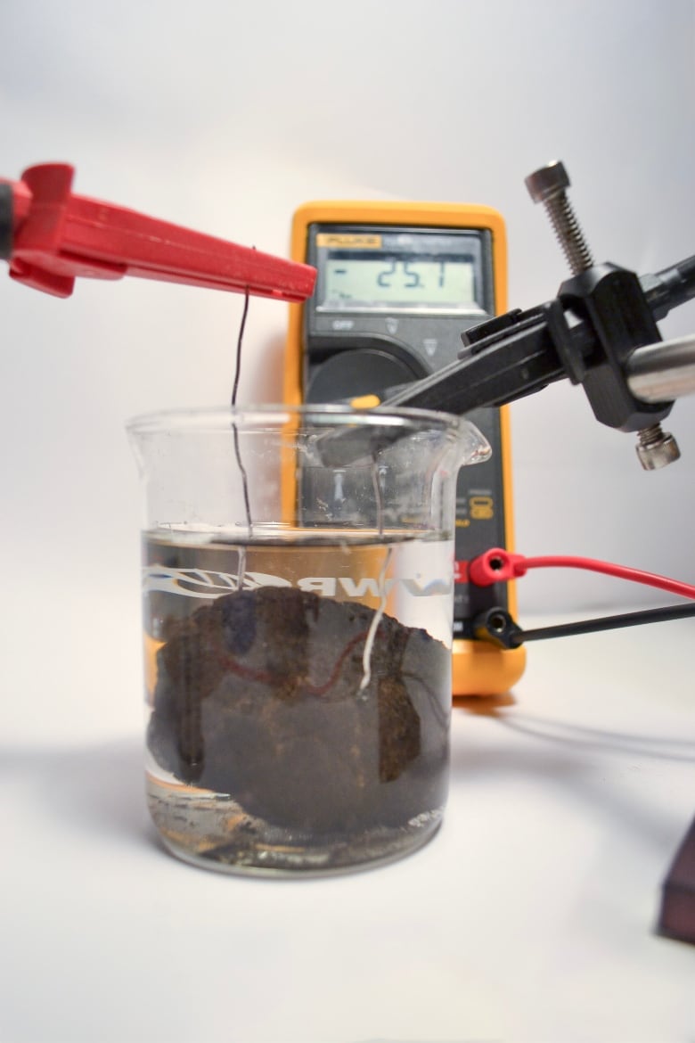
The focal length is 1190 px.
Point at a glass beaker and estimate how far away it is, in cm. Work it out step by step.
Location: (299, 631)
Edge pixels: (290, 873), (307, 406)
Apparent span = √((307 − 290)² + (873 − 406)²) = 467 px
Real span ≈ 10.5 cm
Distance from the camera = focal length × real span ÷ apparent span = 1190 × 10.5 ÷ 467 = 26.8 cm
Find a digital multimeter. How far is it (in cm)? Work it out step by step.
Location: (410, 339)
Edge pixels: (368, 206), (505, 689)
Apparent span = √((505 − 368)² + (689 − 206)²) = 502 px
Real span ≈ 19.1 cm
Distance from the camera = focal length × real span ÷ apparent span = 1190 × 19.1 ÷ 502 = 45.3 cm
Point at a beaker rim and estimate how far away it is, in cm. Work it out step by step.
Location: (288, 415)
Edge pixels: (125, 424), (469, 422)
Apparent span = √((469 − 125)² + (424 − 422)²) = 344 px
Real span ≈ 7.5 cm
Distance from the camera = focal length × real span ÷ apparent span = 1190 × 7.5 ÷ 344 = 25.9 cm
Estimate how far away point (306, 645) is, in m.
0.257
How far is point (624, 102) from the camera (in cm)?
55.0
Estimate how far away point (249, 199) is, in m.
0.518
